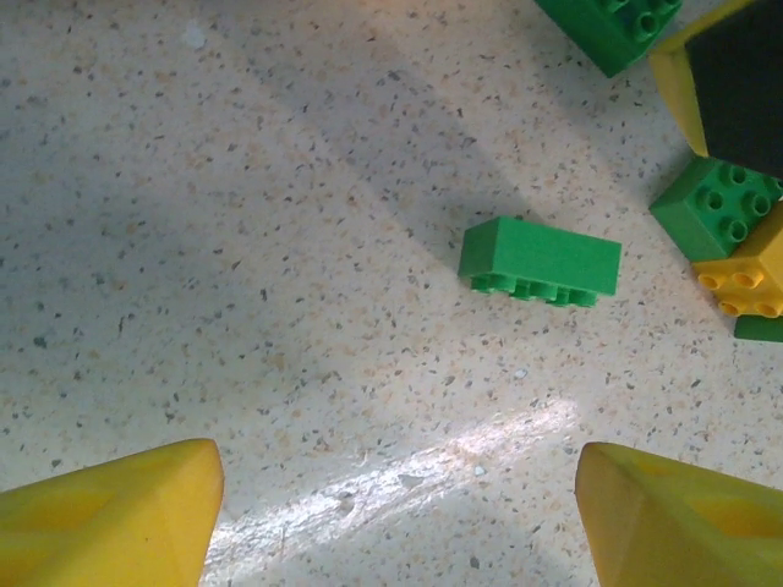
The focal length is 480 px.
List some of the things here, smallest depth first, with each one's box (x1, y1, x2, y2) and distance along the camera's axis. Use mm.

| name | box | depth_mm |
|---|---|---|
| black and yellow object | [650, 0, 783, 179] | 125 |
| green toy brick | [459, 216, 622, 307] | 159 |
| green toy brick | [535, 0, 681, 77] | 184 |
| yellow toy brick | [694, 204, 783, 318] | 188 |
| green toy brick | [650, 158, 783, 262] | 190 |
| green toy brick | [734, 316, 783, 342] | 207 |

